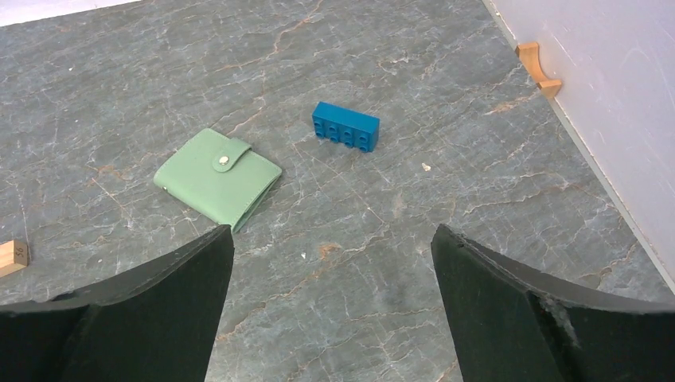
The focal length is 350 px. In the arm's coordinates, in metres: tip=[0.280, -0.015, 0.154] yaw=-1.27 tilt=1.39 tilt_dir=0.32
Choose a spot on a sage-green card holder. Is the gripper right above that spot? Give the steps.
Sage-green card holder: pixel (216, 175)
Where the gripper would land: (348, 300)
Offset right in the picture ≈ -0.124 m
Offset up in the picture ≈ 0.114 m
Picture right, in the arm's axes = (cos(yaw), sin(yaw)) = (cos(-1.27), sin(-1.27)) = (0.296, -0.955)
Picture up, in the arm's axes = (-sin(yaw), cos(yaw)) = (0.955, 0.296)
Move = offset right * picture right + offset up * picture up = -0.124 * (0.296, -0.955) + 0.114 * (0.955, 0.296) = (0.072, 0.152) m
Target = tip + move = (0.280, -0.015) + (0.072, 0.152) = (0.352, 0.137) m
Distance to move = sqrt(0.072^2 + 0.152^2) = 0.168 m
Lined up (within 0.02 m)? 0.168 >= 0.02, so no
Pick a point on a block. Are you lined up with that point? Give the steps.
Block: pixel (343, 125)
Where the gripper would land: (348, 300)
Offset right in the picture ≈ -0.001 m
Offset up in the picture ≈ 0.155 m
Picture right, in the arm's axes = (cos(yaw), sin(yaw)) = (cos(-1.27), sin(-1.27)) = (0.296, -0.955)
Picture up, in the arm's axes = (-sin(yaw), cos(yaw)) = (0.955, 0.296)
Move = offset right * picture right + offset up * picture up = -0.001 * (0.296, -0.955) + 0.155 * (0.955, 0.296) = (0.148, 0.047) m
Target = tip + move = (0.280, -0.015) + (0.148, 0.047) = (0.428, 0.032) m
Distance to move = sqrt(0.148^2 + 0.047^2) = 0.155 m
Lined up (within 0.02 m)? 0.155 >= 0.02, so no
